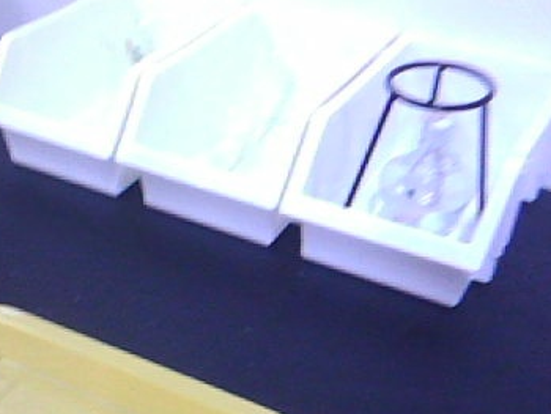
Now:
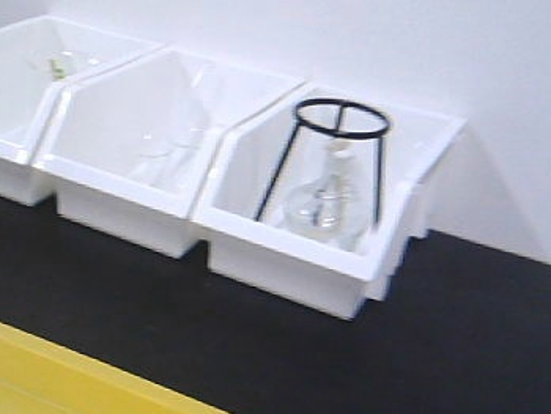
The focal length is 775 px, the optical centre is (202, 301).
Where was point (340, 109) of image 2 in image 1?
[438, 73]
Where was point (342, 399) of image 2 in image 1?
[449, 402]
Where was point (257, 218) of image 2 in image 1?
[349, 200]
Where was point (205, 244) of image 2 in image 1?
[296, 229]
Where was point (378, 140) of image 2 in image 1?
[481, 109]
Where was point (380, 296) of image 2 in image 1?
[487, 278]
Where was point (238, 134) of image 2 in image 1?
[327, 113]
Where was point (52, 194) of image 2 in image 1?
[138, 183]
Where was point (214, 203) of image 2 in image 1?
[304, 191]
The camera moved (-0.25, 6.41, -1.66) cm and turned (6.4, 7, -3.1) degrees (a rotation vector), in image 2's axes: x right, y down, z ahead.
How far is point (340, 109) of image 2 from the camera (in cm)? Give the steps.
Same point in image 1: (438, 73)
Lens distortion: small
With the camera's turn undone = (438, 73) rotated by (-6.4, -7, 3.1) degrees = (342, 179)
Parallax in y = 179 - 109 = 70 px
Pixels from centre = 179 - 301 = -122 px
Depth = (focal length * move down - pixels from centre * move ahead) / parallax = (775 * 6.41 - (-122) * (-1.66)) / 70 = (4967.75 - 202.52) / 70 = 4765.23 / 70 = 68.1 cm
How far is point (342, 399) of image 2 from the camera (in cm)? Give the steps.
Same point in image 1: (449, 402)
Lens distortion: small
With the camera's turn undone = (449, 402) rotated by (-6.4, -7, 3.1) degrees = (344, 498)
Parallax in y = 498 - 399 = 99 px
Pixels from centre = 498 - 301 = 197 px
Depth = (focal length * move down - pixels from centre * move ahead) / parallax = (775 * 6.41 - 197 * (-1.66)) / 99 = (4967.75 - (-327.02)) / 99 = 5294.77 / 99 = 53.5 cm
